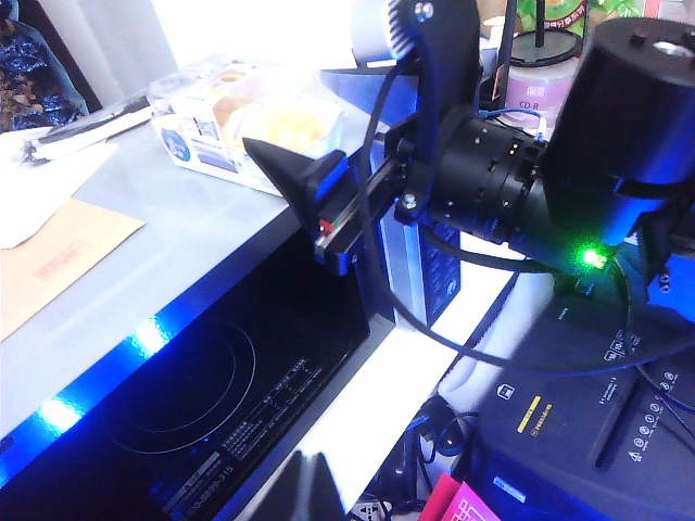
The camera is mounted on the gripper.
[request] depth from camera for point (503, 333)
[A] 82.2 cm
[B] 117.9 cm
[C] 40.0 cm
[D] 57.4 cm
[reply] A
[request] Which is farther from the spot the photo was taken from, point (53, 78) or point (655, 38)?
[A] point (655, 38)
[B] point (53, 78)
[reply] B
[request] depth from camera for point (263, 217)
[A] 33.4 cm
[B] 66.5 cm
[reply] A
[request] Seen from the camera, which is farther off, point (487, 495) or point (672, 159)?
[A] point (672, 159)
[B] point (487, 495)
[reply] B
[request] What's the distance between point (483, 462) and point (263, 217)?
[A] 107.1 cm
[B] 59.5 cm
[reply] B
[request] Let me know whether point (483, 462) is farther from the camera than 200 cm.
[A] Yes
[B] No
[reply] B
[request] What is the true 3D distance from point (53, 78) to point (672, 159)?
[A] 65.0 cm
[B] 40.2 cm
[reply] A
